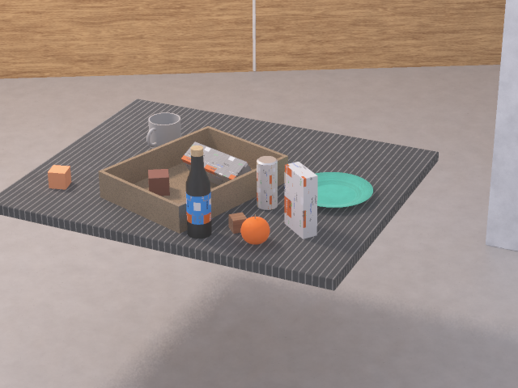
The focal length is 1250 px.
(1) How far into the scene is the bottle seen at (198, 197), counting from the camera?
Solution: The bottle seen at (198, 197) sits about 3.00 m away.
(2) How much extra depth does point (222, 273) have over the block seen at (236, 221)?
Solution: Point (222, 273) is 1.04 m farther back.
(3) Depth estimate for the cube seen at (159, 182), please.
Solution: Depth: 3.24 m.
